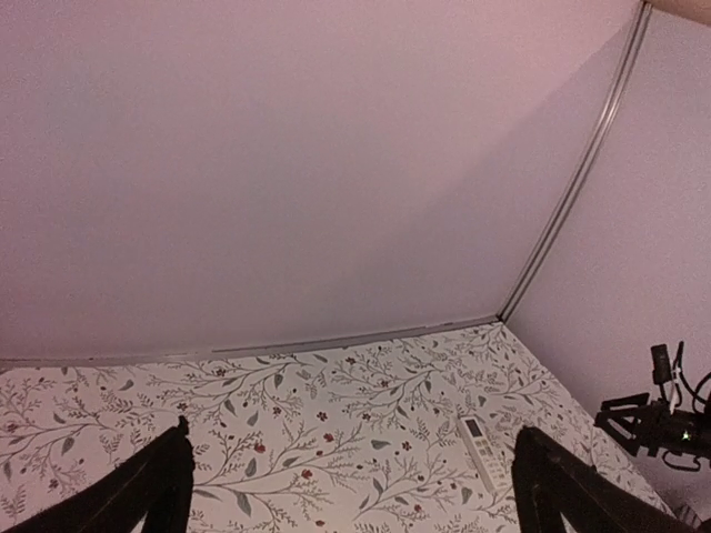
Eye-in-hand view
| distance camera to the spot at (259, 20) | 36.0 cm |
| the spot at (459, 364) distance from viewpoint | 76.1 cm |
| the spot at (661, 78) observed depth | 60.0 cm |
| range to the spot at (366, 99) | 48.0 cm |
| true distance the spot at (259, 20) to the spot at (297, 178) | 21.6 cm |
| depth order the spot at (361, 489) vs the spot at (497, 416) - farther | the spot at (497, 416) |
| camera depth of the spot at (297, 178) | 50.5 cm |
